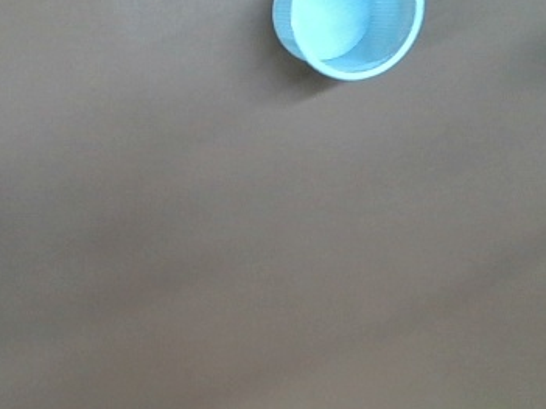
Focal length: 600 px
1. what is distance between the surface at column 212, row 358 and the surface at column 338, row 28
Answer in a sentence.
It's about 32.7 cm.
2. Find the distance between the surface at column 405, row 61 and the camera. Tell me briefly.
53.1 cm.
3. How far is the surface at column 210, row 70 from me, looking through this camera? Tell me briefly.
Roughly 51.0 cm.
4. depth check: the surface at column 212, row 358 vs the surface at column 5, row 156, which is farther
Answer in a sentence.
The surface at column 212, row 358 is deeper.
